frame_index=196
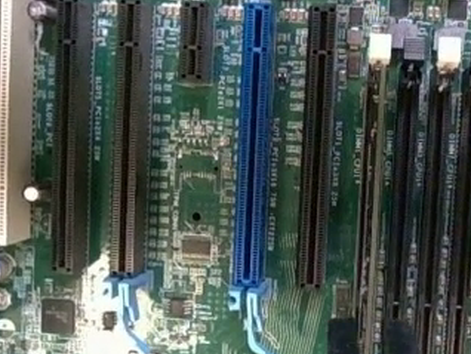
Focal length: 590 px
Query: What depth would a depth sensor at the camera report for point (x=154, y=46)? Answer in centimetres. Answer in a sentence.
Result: The distance from the camera to point (x=154, y=46) comes out to 19.8 cm.
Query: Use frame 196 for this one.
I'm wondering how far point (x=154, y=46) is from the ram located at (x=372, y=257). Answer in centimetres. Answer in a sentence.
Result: The estimated distance from point (x=154, y=46) to the ram located at (x=372, y=257) is 9.9 cm.
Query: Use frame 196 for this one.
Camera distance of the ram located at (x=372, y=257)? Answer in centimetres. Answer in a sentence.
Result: The camera is separated from the ram located at (x=372, y=257) by 18.4 cm.
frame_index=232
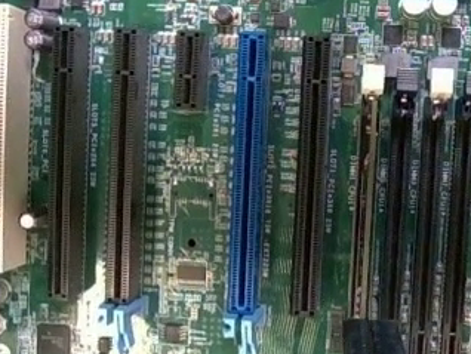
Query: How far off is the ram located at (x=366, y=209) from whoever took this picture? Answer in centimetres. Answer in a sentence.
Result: The ram located at (x=366, y=209) sits 18.5 cm from the camera.
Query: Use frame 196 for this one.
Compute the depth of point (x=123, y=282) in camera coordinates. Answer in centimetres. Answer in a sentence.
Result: From the lens, point (x=123, y=282) is about 19.3 cm away.
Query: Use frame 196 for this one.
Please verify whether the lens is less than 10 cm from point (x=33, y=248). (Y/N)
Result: N
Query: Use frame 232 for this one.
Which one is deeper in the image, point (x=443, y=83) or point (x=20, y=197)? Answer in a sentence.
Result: Out of point (x=20, y=197) and point (x=443, y=83), the one further from the camera is point (x=20, y=197).
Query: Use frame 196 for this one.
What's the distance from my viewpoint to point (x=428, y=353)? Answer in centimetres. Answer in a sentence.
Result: The z-distance from the camera to point (x=428, y=353) is 18.4 cm.
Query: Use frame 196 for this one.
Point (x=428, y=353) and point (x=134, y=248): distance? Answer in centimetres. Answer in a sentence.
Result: Point (x=428, y=353) and point (x=134, y=248) sit about 10.2 cm from each other.
